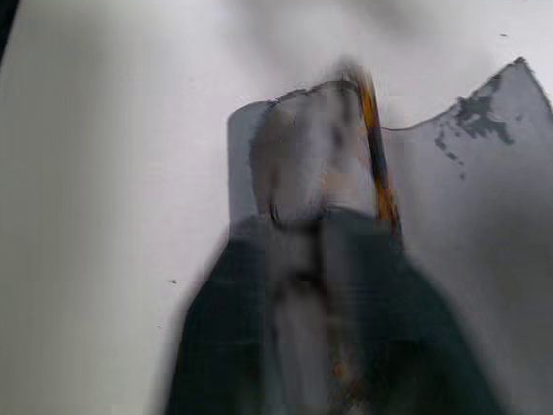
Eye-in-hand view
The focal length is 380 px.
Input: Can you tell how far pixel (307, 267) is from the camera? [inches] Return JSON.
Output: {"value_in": 3.6}
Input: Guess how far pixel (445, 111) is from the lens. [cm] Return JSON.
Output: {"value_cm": 17.8}
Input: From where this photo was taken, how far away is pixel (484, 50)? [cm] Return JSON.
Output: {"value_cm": 20.0}
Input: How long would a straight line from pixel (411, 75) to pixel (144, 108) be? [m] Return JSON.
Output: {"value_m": 0.138}
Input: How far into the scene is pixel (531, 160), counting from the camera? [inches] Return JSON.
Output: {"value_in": 6.3}
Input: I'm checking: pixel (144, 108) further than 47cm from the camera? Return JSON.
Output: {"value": false}
